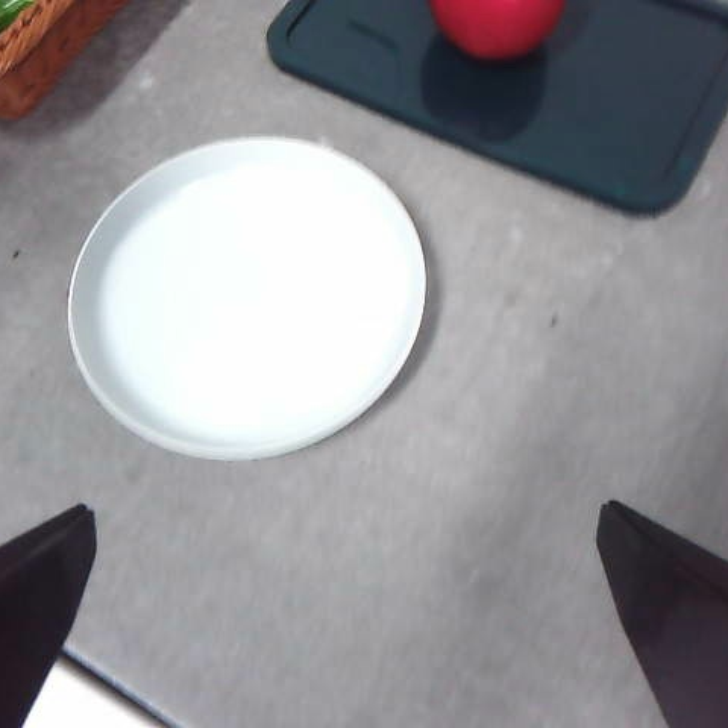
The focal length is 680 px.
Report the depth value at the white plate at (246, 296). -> approx. 36.7 centimeters
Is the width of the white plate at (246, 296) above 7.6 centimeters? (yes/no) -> yes
